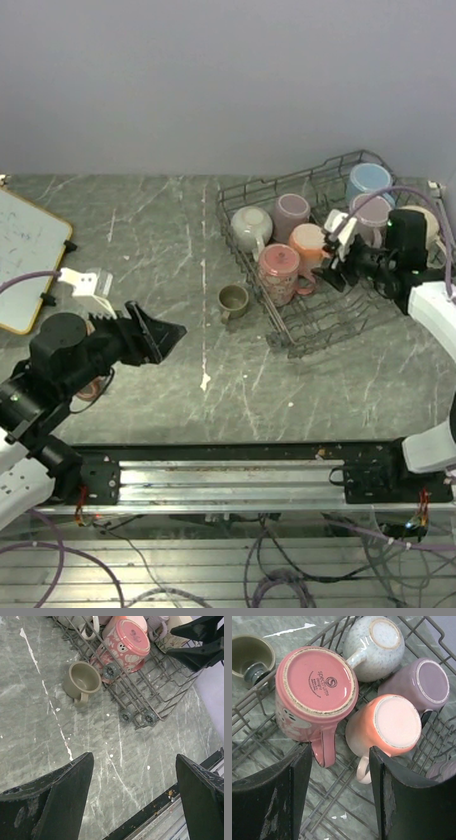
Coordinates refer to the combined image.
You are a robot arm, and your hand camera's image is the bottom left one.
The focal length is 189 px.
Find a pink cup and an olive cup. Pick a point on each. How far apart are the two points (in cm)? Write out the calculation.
Pink cup: at (126, 640), depth ~ 35.1 cm
Olive cup: at (80, 677), depth ~ 39.4 cm
Offset in the image plane ~ 11.4 cm
Depth offset = 39.4 - 35.1 = 4.3 cm
Total distance = sqrt(offset in the image plane**2 + depth offset**2) = sqrt(11.4**2 + 4.3**2) = 12.2 cm
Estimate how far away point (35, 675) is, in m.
0.353
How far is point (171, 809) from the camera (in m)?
0.468
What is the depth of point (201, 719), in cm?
70.6
